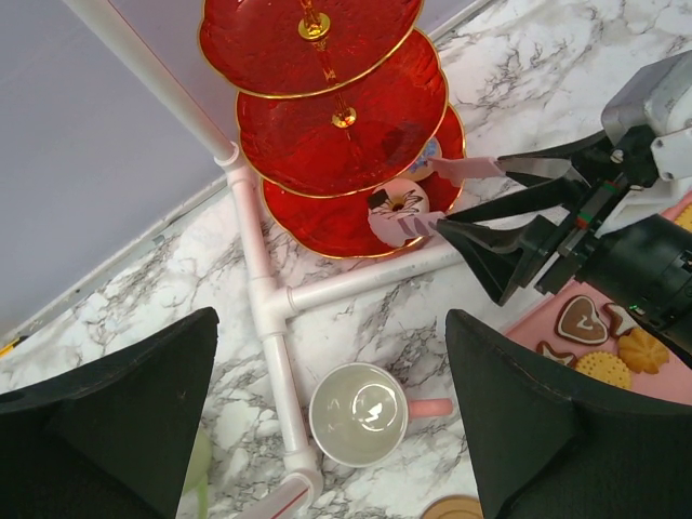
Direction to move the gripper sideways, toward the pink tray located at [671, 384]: right.
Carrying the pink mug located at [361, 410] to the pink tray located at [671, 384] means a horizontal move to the right in the frame.
